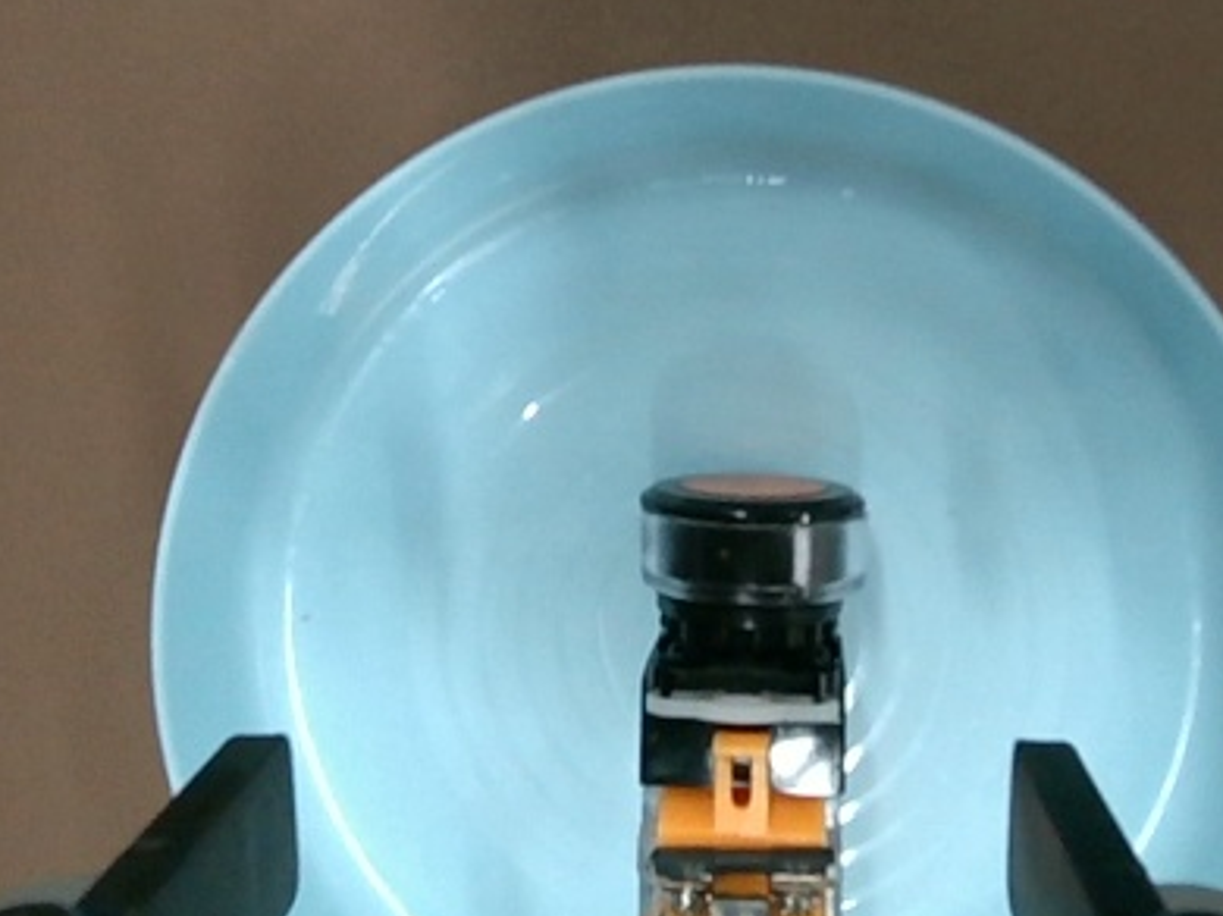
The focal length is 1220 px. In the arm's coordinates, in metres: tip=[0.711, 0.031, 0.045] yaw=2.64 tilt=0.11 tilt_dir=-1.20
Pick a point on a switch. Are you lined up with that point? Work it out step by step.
Switch: pixel (741, 710)
Where the gripper would land: (667, 775)
Error right in the image ~ 0.011 m
Error up in the image ~ 0.011 m
Image right, in the arm's axes = (cos(yaw), sin(yaw)) = (cos(2.64), sin(2.64)) = (-0.877, 0.481)
Image up, in the arm's axes = (-sin(yaw), cos(yaw)) = (-0.481, -0.877)
Move = error right * image right + error up * image up = 0.011 * (-0.877, 0.481) + 0.011 * (-0.481, -0.877) = (-0.015, -0.004) m
Goal = tip + move = (0.711, 0.031) + (-0.015, -0.004) = (0.696, 0.027) m
Length of the move = sqrt((-0.015)**2 + (-0.004)**2) = 0.016 m
Lined up (within 0.02 m)? 0.016 < 0.02, so yes
